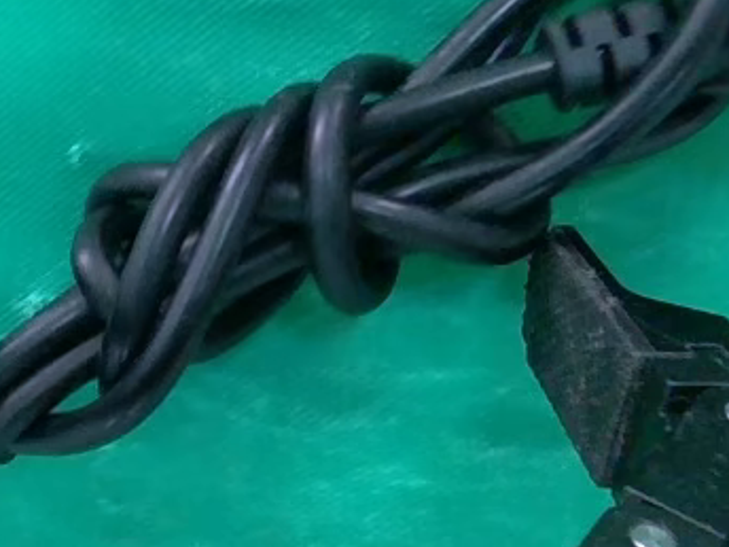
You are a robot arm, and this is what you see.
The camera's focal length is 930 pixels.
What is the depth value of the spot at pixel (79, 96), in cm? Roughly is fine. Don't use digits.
Sixteen centimetres.
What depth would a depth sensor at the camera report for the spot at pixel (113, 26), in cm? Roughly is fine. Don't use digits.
Fifteen centimetres.
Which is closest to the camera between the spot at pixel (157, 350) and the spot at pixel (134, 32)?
The spot at pixel (157, 350).
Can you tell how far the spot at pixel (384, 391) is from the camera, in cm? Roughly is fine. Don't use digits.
Seventeen centimetres.
